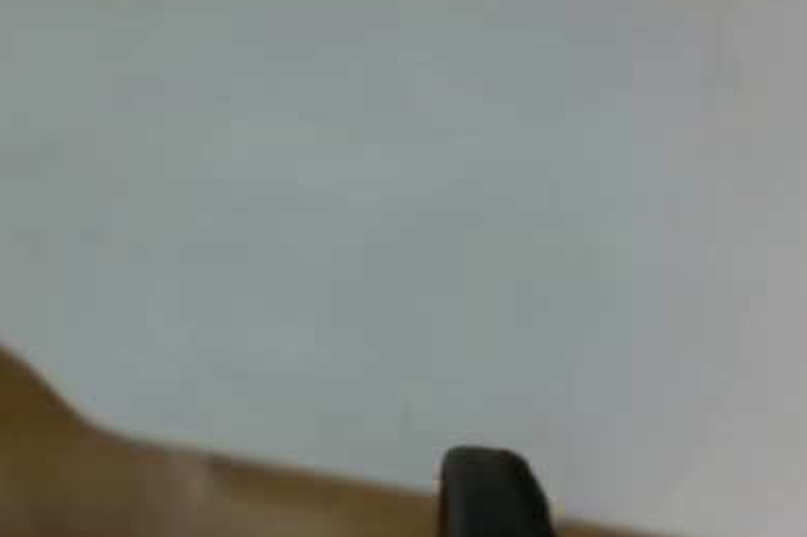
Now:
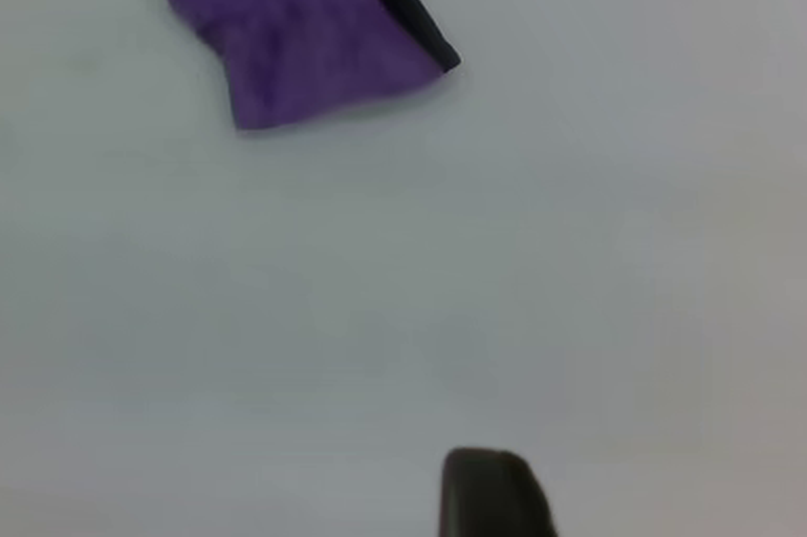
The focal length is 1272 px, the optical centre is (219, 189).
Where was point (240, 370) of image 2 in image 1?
[230, 11]
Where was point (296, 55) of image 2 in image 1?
out of view
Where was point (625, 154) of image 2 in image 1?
out of view
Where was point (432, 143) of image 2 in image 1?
out of view
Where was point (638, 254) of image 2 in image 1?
out of view
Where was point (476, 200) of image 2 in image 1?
out of view
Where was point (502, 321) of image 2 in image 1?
out of view
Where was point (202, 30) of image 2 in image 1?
out of view
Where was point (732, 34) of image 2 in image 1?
out of view
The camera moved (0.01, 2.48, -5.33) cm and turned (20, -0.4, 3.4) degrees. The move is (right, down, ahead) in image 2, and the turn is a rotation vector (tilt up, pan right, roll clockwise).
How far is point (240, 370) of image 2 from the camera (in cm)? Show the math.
Match in image 1: (230, 11)
Lens distortion: small
Corrected for the turn = (230, 11) rotated by (-20, 0.4, -3.4) degrees = (242, 459)
Parallax in y = 459 - 370 = 89 px
Pixels from centre = 459 - 189 = 270 px
Depth = (focal length * move down - pixels from centre * move ahead) / parallax = (1272 * 2.48 - 270 * (-5.33)) / 89 = (3154.56 - (-1439.1)) / 89 = 4593.66 / 89 = 51.6 cm
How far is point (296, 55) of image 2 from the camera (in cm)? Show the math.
Match in image 1: out of view, so can't triangulate
Estimated depth ~ 58.0 cm
